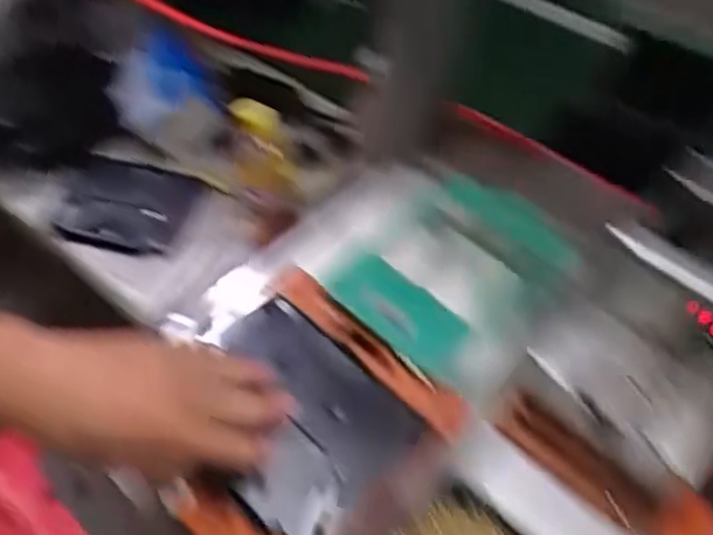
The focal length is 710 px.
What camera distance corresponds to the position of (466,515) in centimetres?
47.3

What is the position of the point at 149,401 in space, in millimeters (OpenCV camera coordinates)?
(-128, 83, 437)

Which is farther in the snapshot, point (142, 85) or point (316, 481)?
point (142, 85)

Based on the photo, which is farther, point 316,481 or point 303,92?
point 303,92

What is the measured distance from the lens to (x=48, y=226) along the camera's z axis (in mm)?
897

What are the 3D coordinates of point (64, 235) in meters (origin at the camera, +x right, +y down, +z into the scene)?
(-0.368, -0.041, 0.893)

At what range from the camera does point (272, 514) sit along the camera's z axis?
0.465m

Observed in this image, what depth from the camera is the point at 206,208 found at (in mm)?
929

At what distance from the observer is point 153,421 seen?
427mm

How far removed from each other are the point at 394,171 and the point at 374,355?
295mm

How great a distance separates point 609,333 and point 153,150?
65.6 cm

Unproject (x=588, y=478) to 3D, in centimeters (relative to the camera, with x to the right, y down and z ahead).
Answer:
(17.5, 16.0, 53.5)

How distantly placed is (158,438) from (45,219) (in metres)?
0.570

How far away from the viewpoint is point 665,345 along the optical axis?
1.678 ft

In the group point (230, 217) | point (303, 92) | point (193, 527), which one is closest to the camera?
point (193, 527)

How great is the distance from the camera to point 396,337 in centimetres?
55.9

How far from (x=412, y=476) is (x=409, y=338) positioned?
0.113 metres

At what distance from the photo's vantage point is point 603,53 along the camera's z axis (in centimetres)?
119.1

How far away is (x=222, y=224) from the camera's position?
913mm

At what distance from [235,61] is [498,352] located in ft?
2.344

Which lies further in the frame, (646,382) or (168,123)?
(168,123)

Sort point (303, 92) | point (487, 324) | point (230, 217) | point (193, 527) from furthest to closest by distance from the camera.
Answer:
point (303, 92) > point (230, 217) > point (487, 324) > point (193, 527)

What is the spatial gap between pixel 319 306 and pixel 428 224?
0.577ft
